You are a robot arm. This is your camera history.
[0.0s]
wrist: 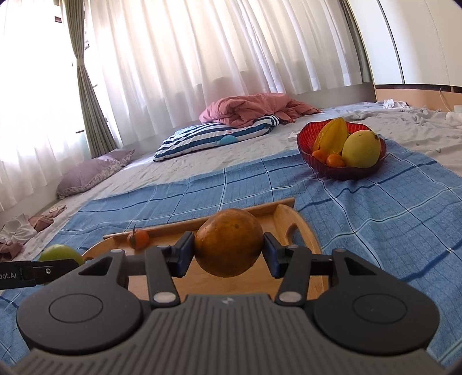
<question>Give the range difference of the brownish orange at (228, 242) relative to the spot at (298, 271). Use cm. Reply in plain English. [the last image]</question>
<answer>Subtracting the depth of the spot at (298, 271) from that of the brownish orange at (228, 242) gives 4.2 centimeters.</answer>
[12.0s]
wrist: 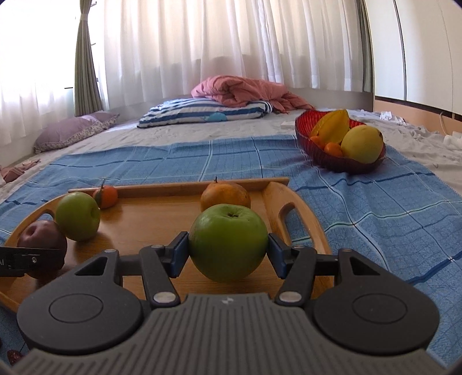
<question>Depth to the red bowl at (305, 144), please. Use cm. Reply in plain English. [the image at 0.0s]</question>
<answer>The range from the camera to the red bowl at (305, 144) is 48.5 centimeters.</answer>
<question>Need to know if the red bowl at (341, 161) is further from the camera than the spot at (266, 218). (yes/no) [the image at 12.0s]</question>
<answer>Yes</answer>
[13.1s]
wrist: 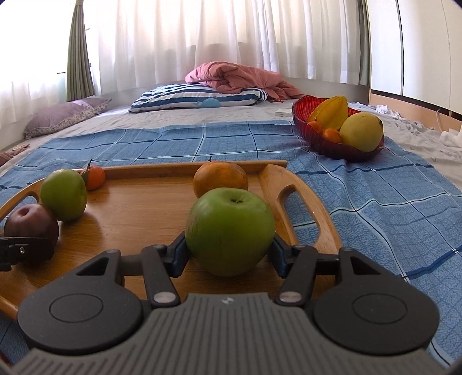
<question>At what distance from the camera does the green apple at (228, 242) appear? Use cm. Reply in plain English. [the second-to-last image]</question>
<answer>From where the picture was taken, the green apple at (228, 242) is about 11.2 centimeters away.</answer>
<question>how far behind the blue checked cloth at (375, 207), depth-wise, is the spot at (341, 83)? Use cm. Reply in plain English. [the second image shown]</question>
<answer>Along the viewing axis, the spot at (341, 83) lies beyond the blue checked cloth at (375, 207) by 116.4 centimeters.</answer>
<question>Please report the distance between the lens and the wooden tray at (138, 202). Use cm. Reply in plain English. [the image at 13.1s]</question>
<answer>The distance between the lens and the wooden tray at (138, 202) is 23.3 centimeters.</answer>
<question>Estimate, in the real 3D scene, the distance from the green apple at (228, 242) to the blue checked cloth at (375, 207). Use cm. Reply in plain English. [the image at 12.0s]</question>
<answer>Going straight from the green apple at (228, 242) to the blue checked cloth at (375, 207) covers 23.9 centimeters.</answer>
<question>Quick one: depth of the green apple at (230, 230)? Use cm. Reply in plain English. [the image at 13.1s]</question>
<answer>As far as I can tell, the green apple at (230, 230) is 10.4 centimeters from the camera.</answer>
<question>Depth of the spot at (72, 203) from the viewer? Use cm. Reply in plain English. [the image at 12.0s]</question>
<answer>As far as I can tell, the spot at (72, 203) is 19.9 centimeters from the camera.</answer>
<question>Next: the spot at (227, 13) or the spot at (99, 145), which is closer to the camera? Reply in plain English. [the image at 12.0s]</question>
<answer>Looking at the spot at (227, 13) and the spot at (99, 145), the camera sits closer to the spot at (99, 145).</answer>
